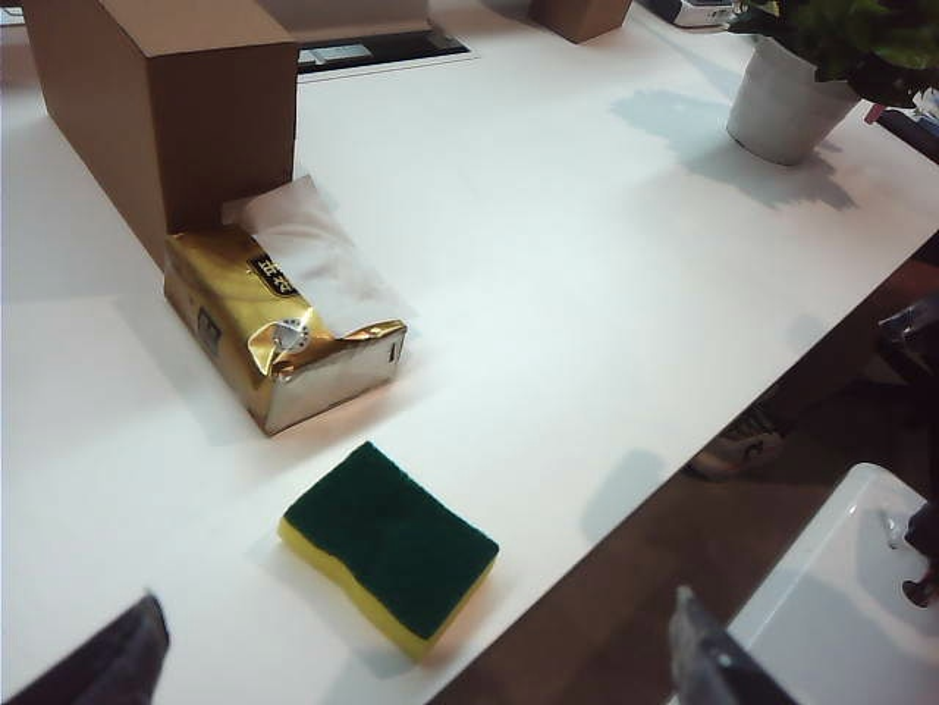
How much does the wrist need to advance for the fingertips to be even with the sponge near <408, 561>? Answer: About 19.4 centimeters along the axis.
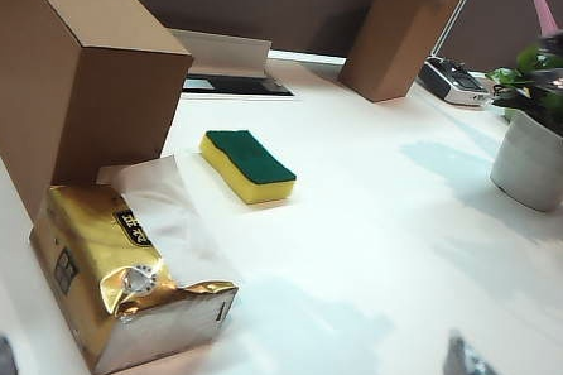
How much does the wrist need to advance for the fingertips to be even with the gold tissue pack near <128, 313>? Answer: About 19.7 centimeters along the axis.
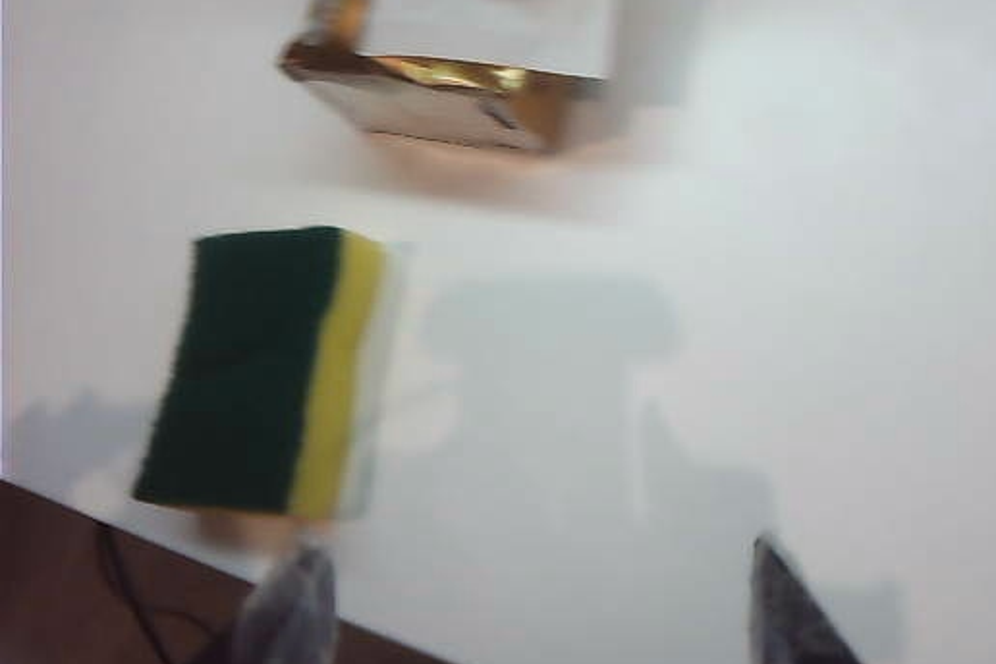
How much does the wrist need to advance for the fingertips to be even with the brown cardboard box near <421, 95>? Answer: About 21.6 centimeters along the axis.
